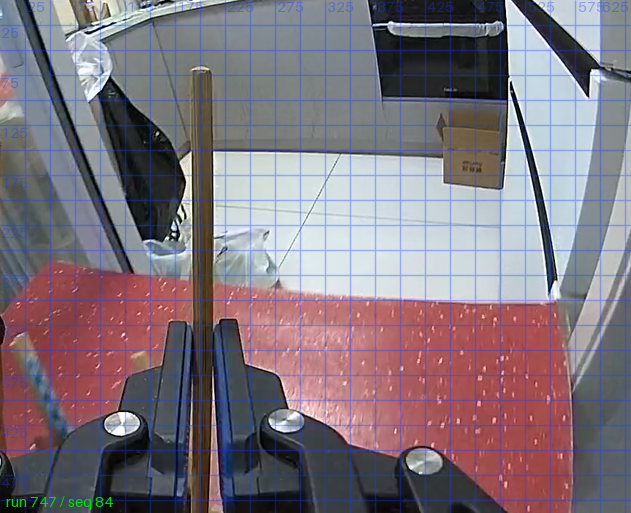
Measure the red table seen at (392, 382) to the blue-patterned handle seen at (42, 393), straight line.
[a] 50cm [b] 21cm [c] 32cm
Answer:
[c] 32cm
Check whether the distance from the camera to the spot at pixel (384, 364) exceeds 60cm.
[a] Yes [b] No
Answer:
[b] No
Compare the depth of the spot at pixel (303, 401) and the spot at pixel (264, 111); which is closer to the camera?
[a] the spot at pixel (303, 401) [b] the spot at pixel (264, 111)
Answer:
[a] the spot at pixel (303, 401)
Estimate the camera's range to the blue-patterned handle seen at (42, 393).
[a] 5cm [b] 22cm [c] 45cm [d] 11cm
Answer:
[b] 22cm
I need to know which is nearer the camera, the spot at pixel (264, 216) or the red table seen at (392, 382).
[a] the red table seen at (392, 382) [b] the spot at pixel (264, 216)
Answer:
[a] the red table seen at (392, 382)
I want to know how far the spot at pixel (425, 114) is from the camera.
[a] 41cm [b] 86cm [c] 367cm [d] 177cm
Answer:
[d] 177cm
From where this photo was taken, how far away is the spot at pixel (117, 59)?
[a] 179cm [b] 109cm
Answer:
[a] 179cm
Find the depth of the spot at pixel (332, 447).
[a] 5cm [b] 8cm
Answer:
[b] 8cm
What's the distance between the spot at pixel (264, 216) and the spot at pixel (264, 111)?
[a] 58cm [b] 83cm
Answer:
[a] 58cm
